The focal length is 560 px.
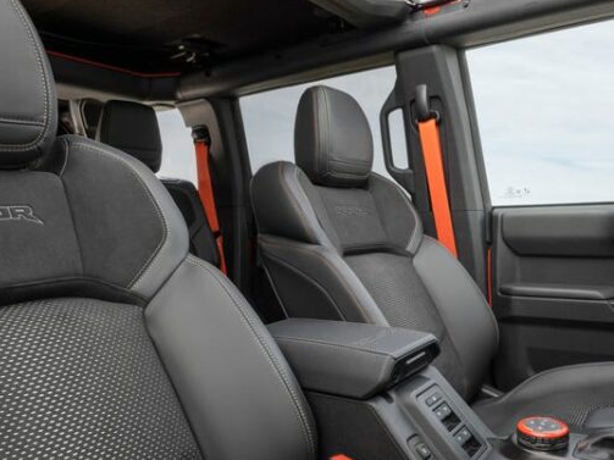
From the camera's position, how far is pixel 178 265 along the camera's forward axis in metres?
1.04

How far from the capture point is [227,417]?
0.92m

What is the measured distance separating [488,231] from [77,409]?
2.16 m

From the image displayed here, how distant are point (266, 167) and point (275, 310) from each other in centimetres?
119

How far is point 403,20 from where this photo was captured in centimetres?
275

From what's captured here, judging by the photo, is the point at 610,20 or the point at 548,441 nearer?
the point at 548,441

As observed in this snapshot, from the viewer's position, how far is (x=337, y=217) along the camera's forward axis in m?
1.87

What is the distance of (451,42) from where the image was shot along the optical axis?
2639 mm

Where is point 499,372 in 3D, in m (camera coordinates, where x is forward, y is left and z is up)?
(2.37, -0.87, -0.64)

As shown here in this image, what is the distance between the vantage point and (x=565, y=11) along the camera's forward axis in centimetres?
224

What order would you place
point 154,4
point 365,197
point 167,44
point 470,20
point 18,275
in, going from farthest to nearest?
point 167,44 > point 154,4 > point 470,20 > point 365,197 > point 18,275

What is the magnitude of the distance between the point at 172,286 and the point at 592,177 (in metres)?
2.08

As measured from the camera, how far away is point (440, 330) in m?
1.91

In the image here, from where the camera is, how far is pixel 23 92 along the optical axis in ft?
3.07

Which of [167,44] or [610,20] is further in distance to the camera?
[167,44]

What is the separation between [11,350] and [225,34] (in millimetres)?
2830

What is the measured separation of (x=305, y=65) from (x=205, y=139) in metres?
1.00

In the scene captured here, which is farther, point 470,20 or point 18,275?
point 470,20

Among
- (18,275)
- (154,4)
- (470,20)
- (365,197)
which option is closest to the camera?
(18,275)

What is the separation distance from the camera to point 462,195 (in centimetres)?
263

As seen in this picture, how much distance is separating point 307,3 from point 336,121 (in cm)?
118

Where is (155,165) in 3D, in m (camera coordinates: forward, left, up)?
(2.90, 0.71, 0.30)

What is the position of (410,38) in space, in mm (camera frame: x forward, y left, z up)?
(2707, -501, 885)
